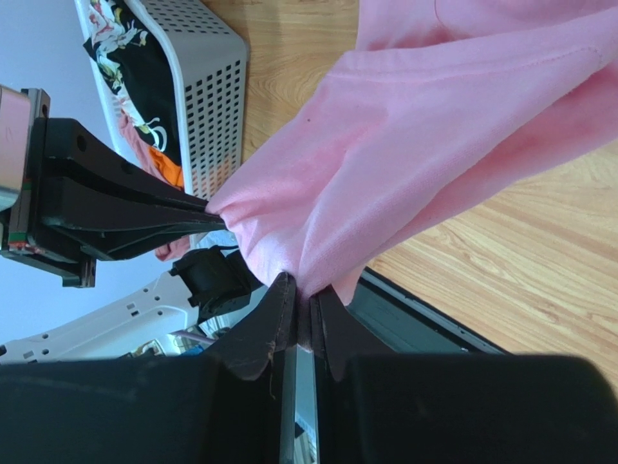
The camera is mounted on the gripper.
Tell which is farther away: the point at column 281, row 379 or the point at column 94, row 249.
the point at column 94, row 249
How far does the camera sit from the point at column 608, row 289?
10.2 inches
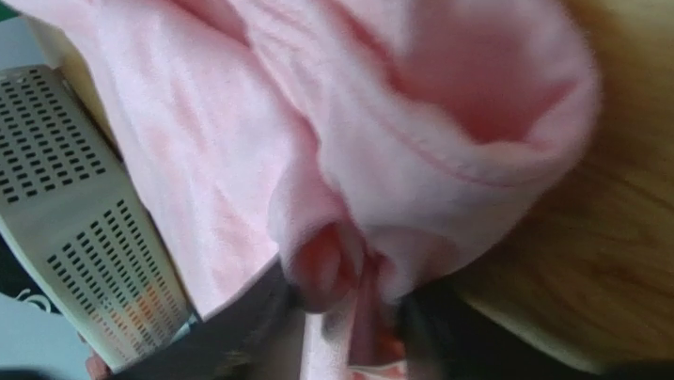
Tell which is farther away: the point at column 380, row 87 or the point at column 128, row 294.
the point at column 128, row 294
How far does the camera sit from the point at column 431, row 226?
4.0 inches
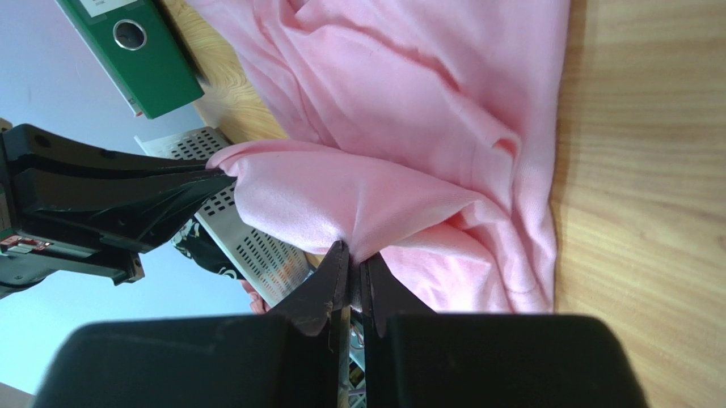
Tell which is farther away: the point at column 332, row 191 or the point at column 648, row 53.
the point at column 332, row 191
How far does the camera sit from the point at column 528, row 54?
4.4 inches
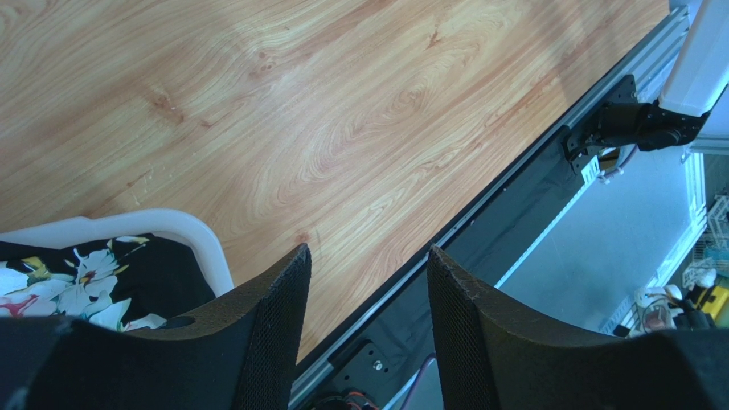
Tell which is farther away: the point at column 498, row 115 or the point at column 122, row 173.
the point at column 498, row 115
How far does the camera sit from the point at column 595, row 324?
29.4 inches
